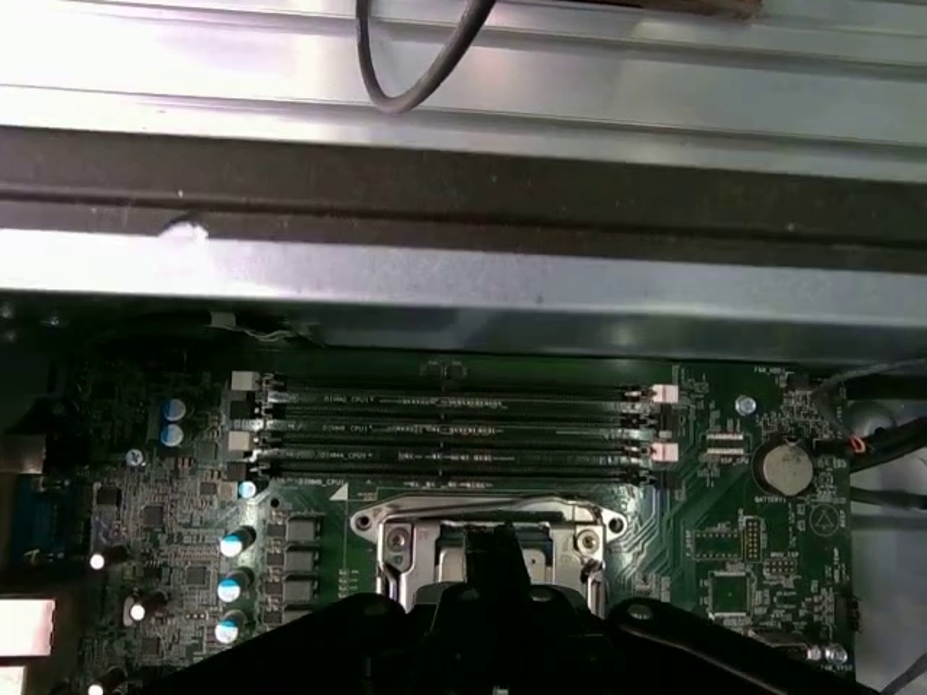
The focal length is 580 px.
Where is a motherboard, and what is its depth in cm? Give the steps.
Position in the image: (265, 484)
Edges: (87, 521), (847, 500)
Size in pixels = √((847 − 87)² + (521 − 500)²) = 760 px
Actual size ≈ 29.1 cm
Depth = focal length × actual size / size in pixels = 580 × 29.1 / 760 = 22.2 cm
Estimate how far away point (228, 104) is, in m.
0.244
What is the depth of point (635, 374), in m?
0.222
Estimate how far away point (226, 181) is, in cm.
6.6
